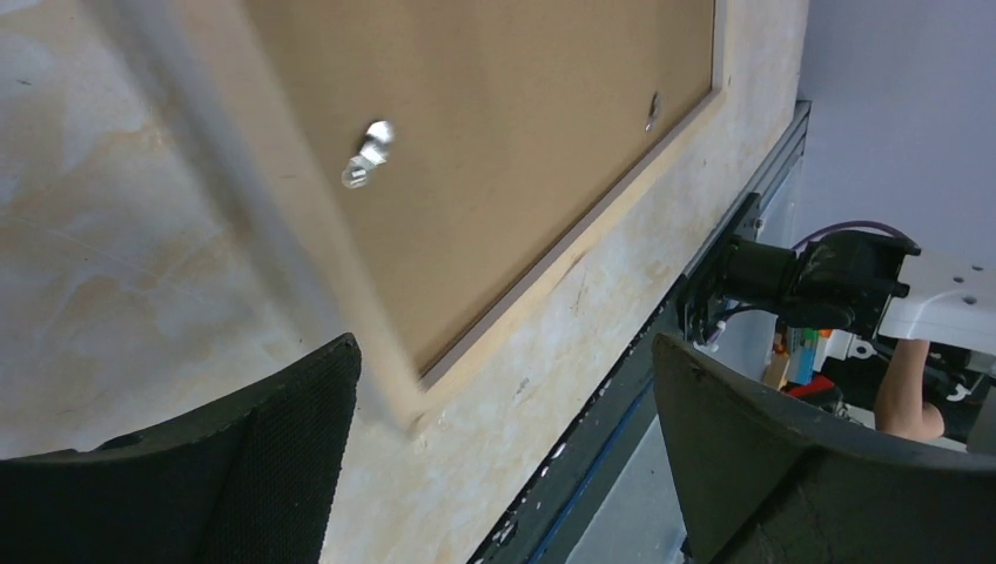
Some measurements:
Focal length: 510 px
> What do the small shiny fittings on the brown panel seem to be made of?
Silvery metal
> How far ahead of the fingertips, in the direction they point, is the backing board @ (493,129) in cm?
10.4
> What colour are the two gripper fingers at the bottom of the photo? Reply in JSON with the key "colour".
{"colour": "black"}
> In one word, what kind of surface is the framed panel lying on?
Table
